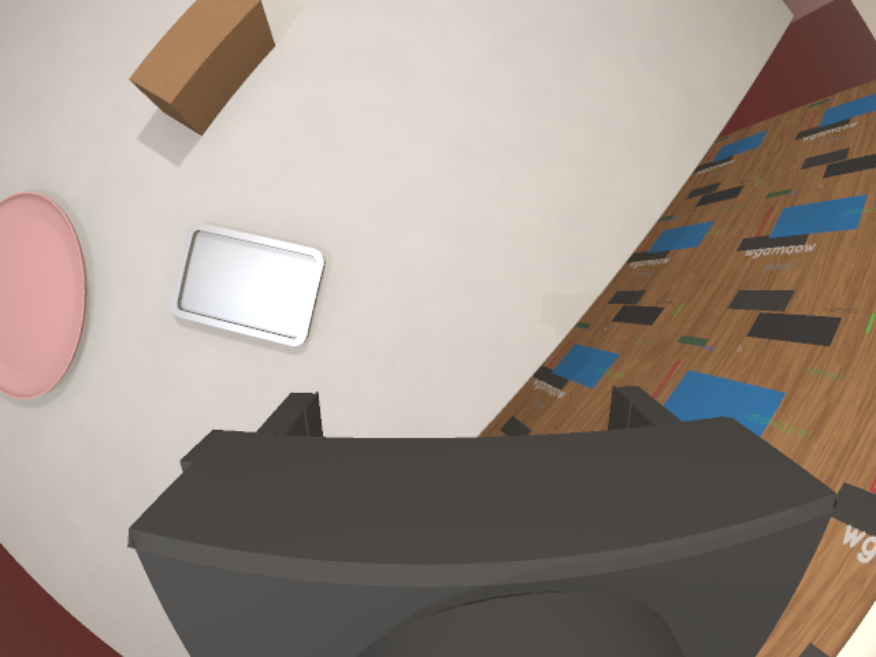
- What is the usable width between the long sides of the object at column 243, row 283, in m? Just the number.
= 0.084
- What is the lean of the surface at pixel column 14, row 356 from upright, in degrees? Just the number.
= 90
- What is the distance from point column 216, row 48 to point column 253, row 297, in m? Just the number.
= 0.253
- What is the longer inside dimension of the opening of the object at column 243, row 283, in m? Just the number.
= 0.137
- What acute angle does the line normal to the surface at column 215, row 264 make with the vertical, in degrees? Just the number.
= 0
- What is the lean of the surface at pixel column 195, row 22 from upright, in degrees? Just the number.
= 90
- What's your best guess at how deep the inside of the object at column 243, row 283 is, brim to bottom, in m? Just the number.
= 0.010
